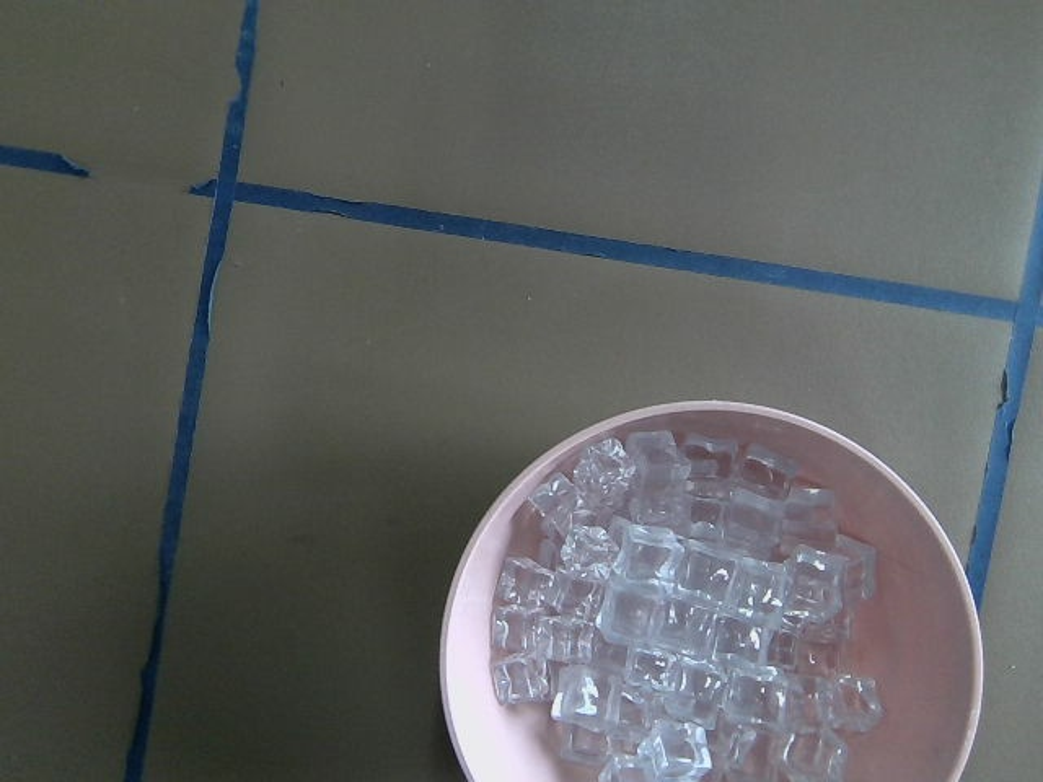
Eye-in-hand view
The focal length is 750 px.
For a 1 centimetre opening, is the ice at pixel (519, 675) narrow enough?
no
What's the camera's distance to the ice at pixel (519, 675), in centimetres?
33.6 centimetres
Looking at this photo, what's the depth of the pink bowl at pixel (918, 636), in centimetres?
30.6 centimetres
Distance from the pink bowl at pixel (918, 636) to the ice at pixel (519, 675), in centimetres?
16.7 centimetres
